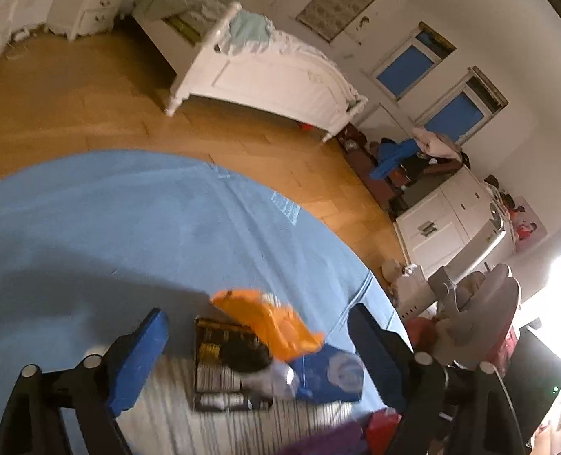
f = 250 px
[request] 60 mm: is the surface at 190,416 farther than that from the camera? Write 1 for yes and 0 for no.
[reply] 1
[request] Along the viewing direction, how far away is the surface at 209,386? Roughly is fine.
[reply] 124 mm
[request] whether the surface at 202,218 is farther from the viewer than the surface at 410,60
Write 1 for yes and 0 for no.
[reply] 0
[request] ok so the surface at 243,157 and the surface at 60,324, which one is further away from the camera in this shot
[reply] The surface at 243,157
